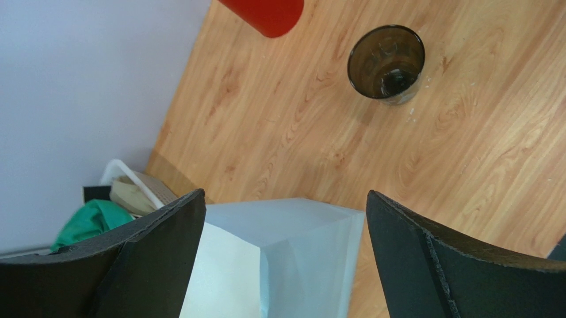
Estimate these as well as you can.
To tow the cup closer to the centre of the photo, which side of it should the rope be tied to, left or right? Return JSON.
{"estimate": "left"}
Which side edge of the image, right or left, would the cup reach if pushed sideways along the longest route out? Return JSON.
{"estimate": "left"}
